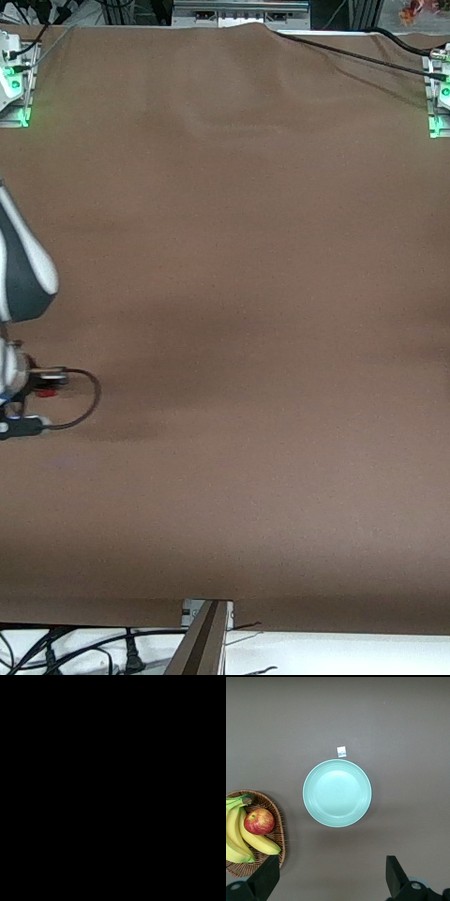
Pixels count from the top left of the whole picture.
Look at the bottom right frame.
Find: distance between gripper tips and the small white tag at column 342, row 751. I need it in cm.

It measures 41.4 cm.

